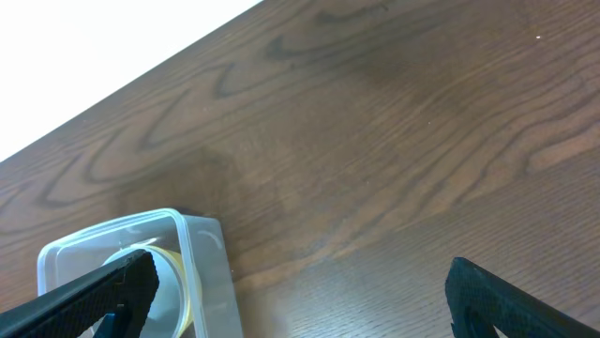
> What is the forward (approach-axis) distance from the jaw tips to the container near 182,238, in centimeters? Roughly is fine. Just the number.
16
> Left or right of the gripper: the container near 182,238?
left
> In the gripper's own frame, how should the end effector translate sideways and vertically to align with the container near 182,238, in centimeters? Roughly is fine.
left 11, down 11
